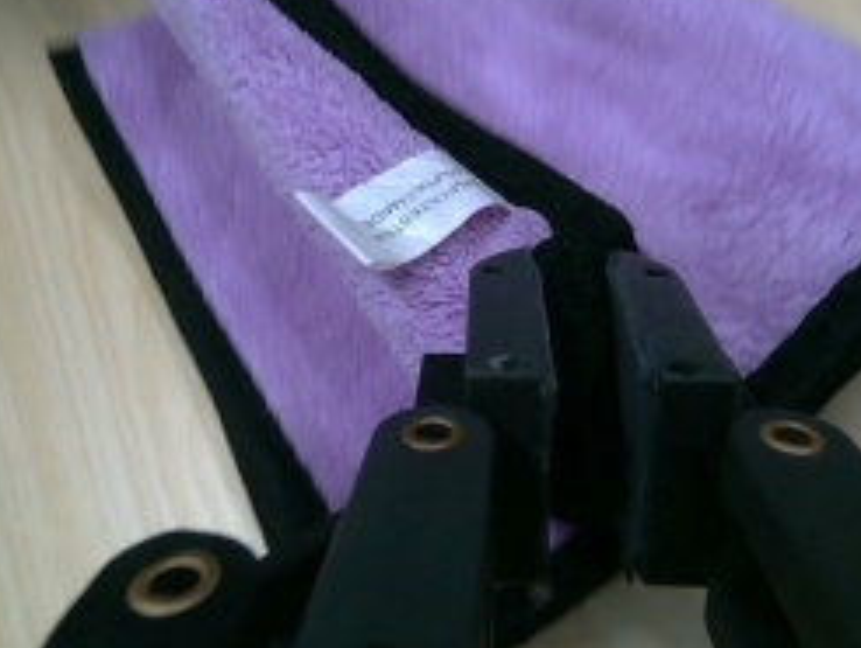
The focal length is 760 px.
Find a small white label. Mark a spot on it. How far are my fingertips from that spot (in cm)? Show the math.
Where the fingertips would meet: at (552, 299), depth ≈ 11.2 cm
Small white label: at (376, 225), depth ≈ 11.3 cm
Ahead = object depth - fingertip depth = 11.3 - 11.2 = 0.1 cm
Right of the fingertips ≈ -2.6 cm
Down from the fingertips ≈ -1.1 cm
Total distance = √(ahead² + right² + down²) = √(0.1² + (-2.6)² + (-1.1)²) = 2.8 cm
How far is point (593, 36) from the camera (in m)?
0.168
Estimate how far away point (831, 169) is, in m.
0.126
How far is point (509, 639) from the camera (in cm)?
9.7
